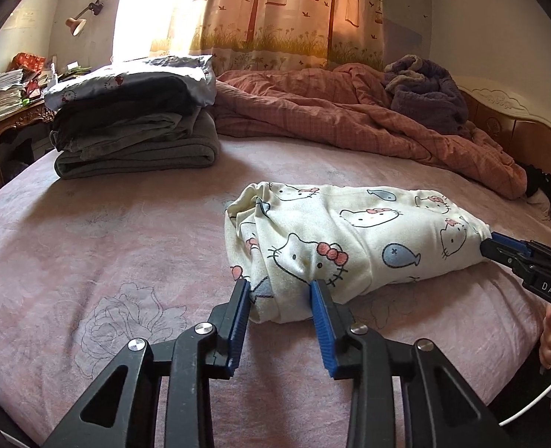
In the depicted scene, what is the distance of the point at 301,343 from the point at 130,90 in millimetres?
349

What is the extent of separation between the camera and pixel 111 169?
0.28 m

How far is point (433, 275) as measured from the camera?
0.15 metres

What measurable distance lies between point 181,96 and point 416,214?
1.050 ft

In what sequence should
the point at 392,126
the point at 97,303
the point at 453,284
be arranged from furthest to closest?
the point at 392,126 → the point at 453,284 → the point at 97,303

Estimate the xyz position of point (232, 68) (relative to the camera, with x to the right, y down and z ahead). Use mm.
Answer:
(-253, -913, 1094)

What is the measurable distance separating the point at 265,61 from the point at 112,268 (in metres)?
1.36

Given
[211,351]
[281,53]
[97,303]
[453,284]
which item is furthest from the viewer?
[281,53]

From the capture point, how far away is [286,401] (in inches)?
3.35

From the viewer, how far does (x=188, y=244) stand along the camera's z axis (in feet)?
0.56

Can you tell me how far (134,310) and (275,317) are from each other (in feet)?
0.28

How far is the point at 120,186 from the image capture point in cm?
24.3

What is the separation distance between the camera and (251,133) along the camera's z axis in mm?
493

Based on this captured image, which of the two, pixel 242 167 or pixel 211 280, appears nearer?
pixel 211 280

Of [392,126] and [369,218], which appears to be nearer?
[369,218]

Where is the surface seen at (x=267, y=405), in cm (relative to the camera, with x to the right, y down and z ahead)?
(-0.4, 8.6, 8.3)

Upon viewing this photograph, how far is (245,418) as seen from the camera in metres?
0.08

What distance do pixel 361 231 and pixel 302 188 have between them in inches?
2.62

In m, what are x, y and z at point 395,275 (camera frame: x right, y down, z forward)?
(0.080, 0.034, 0.133)

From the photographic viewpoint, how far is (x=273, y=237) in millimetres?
140

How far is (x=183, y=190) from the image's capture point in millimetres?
249

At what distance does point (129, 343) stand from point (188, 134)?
306mm
